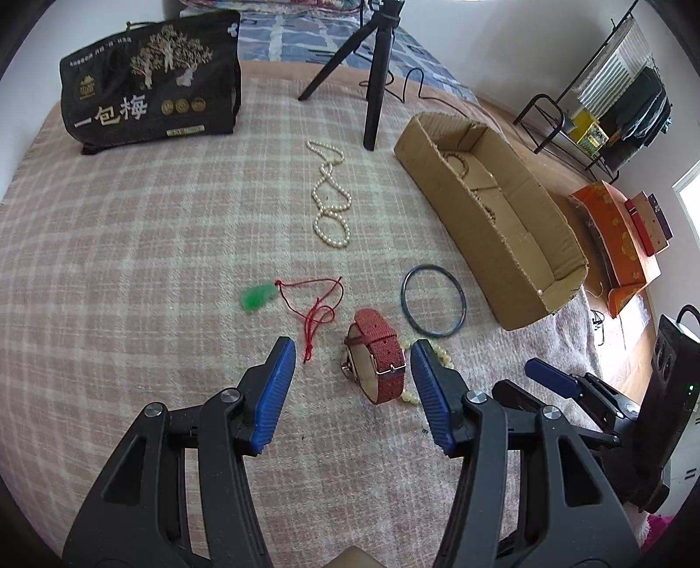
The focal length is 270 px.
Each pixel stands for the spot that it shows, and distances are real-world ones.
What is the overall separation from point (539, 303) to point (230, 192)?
0.975 ft

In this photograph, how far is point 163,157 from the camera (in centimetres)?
22.0

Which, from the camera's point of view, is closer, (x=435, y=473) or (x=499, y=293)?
(x=435, y=473)

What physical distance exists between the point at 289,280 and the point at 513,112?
234.3 centimetres

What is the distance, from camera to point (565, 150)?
66.80 inches

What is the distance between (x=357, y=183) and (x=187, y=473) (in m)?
0.306

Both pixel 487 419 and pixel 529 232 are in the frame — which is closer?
pixel 487 419

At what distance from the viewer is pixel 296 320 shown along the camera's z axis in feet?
0.644

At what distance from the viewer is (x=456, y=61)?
1.239 metres

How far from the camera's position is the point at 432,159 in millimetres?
248

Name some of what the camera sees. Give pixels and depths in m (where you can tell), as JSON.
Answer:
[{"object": "orange box", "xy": [621, 245]}, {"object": "dark bangle", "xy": [433, 302]}, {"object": "red-strap watch", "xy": [379, 356], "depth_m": 0.151}, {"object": "black printed bag", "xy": [149, 83]}, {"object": "pearl necklace", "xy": [330, 197]}, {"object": "black tripod", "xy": [376, 79], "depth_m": 0.253}]

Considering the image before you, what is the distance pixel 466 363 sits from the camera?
221mm

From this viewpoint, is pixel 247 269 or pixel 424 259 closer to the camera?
pixel 247 269

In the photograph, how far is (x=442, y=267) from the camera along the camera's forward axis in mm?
256

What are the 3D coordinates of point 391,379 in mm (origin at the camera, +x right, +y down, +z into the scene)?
(24, 62, 152)

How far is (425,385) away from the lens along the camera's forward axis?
0.094m

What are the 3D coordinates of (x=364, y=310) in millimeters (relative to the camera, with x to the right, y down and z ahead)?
(9, 23, 178)

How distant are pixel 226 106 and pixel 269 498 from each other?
35.7 cm
